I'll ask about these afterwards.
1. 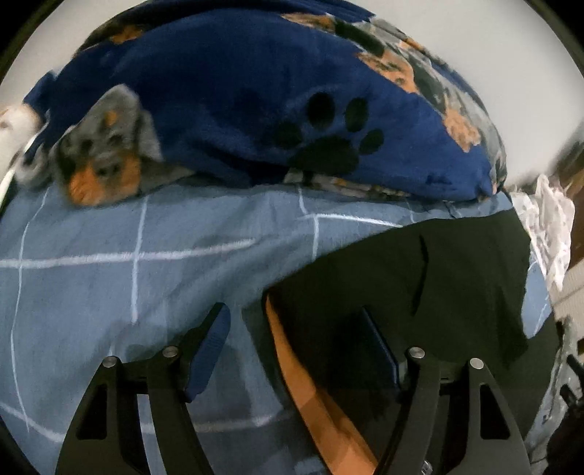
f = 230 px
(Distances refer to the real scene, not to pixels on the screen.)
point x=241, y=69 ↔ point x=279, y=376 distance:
17.1 cm
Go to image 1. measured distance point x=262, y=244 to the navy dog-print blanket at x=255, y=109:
7.9 cm
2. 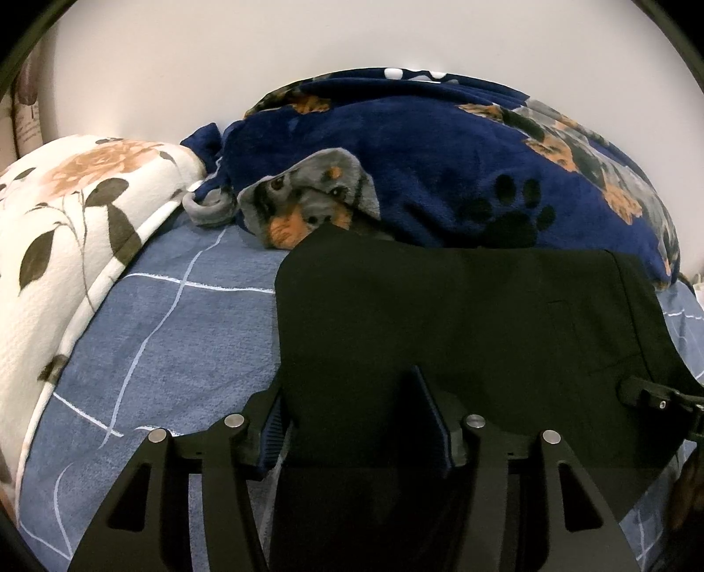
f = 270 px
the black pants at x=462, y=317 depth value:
13.7 cm
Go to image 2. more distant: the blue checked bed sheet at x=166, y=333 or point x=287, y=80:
point x=287, y=80
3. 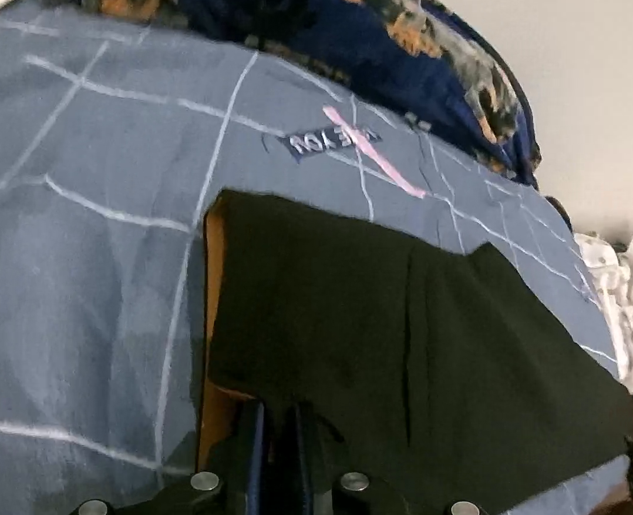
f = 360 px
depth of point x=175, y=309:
16.4 cm
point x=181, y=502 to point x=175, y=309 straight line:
11.7 cm
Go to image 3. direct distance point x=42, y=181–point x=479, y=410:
30.5 cm
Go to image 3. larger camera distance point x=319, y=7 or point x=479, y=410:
point x=319, y=7
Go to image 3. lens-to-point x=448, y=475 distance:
17.5 cm
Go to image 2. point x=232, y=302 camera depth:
16.7 cm
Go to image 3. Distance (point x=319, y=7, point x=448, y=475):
43.5 cm
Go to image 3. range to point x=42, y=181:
15.5 cm
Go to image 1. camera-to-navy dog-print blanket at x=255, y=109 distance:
10.7 cm
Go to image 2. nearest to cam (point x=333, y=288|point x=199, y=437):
point x=199, y=437
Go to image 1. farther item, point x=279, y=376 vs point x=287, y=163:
point x=287, y=163
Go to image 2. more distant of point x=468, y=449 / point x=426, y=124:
point x=426, y=124
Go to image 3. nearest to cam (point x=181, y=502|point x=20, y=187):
point x=181, y=502
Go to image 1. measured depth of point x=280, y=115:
11.3 cm
